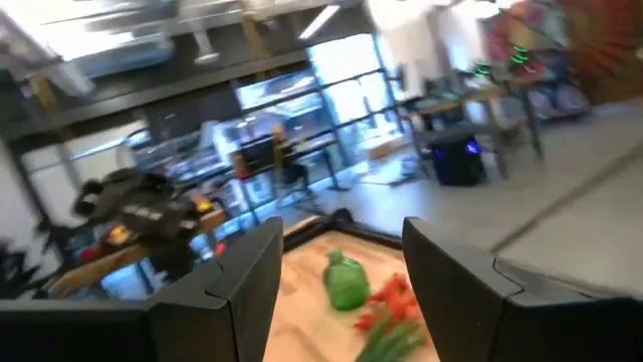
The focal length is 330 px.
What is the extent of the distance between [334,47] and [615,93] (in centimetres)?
350.0

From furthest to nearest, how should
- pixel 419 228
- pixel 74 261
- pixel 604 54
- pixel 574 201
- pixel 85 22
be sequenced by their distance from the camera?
1. pixel 604 54
2. pixel 85 22
3. pixel 574 201
4. pixel 74 261
5. pixel 419 228

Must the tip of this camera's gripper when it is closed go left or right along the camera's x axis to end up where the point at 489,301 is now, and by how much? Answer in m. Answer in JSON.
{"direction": "right", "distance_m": 0.022}

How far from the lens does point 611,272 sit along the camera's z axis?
5.060 ft

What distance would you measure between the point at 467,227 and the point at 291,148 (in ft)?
8.825

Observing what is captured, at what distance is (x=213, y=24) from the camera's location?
425.4cm

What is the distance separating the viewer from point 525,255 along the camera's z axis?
6.091ft

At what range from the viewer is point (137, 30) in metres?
3.577

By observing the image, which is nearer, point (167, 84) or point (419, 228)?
point (419, 228)

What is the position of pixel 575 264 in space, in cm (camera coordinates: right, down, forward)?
(133.1, 45.9, 166.4)

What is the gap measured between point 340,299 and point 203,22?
452.2 cm

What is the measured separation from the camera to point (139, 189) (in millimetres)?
556

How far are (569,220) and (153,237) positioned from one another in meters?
2.408

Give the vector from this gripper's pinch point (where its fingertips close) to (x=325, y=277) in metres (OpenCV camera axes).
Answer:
(-0.002, 0.132, 0.378)

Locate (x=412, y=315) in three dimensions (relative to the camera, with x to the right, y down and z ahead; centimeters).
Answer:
(10.8, 16.1, 37.5)

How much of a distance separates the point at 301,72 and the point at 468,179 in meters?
2.801

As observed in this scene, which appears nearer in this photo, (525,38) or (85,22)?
(85,22)

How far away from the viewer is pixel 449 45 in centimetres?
388.2

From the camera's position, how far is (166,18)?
3382mm

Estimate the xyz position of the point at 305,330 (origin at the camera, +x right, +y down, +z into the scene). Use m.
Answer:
(-0.019, 0.217, 0.457)

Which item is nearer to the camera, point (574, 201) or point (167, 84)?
point (574, 201)

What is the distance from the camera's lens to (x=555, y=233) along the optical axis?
196.9cm

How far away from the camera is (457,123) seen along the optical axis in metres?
3.492

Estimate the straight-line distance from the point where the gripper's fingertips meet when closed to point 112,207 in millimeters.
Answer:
512

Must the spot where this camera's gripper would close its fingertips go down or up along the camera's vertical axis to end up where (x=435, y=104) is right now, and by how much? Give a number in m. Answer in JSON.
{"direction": "up", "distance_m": 0.785}

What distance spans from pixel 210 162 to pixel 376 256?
4053mm

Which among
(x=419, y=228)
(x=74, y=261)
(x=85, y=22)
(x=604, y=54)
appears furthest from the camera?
(x=604, y=54)
